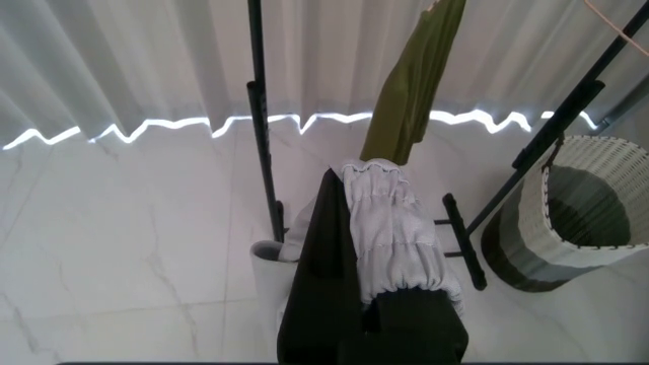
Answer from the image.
### What's the distance from my viewpoint to the surface at (121,61)? (in m) Roughly is fine. Digits only.
1.2

### If you stretched a string from the surface at (124,85) straight to the surface at (214,142), how long would it be? (in m) Roughly is fine. Digits only.
0.4

### Estimate the camera's range to the surface at (533,45). (in m) Roughly is fine. Digits only.
1.3

### Work out how far the surface at (254,333) is from the camera's viewpoint. (in m) Roughly is fine. Digits only.
1.0

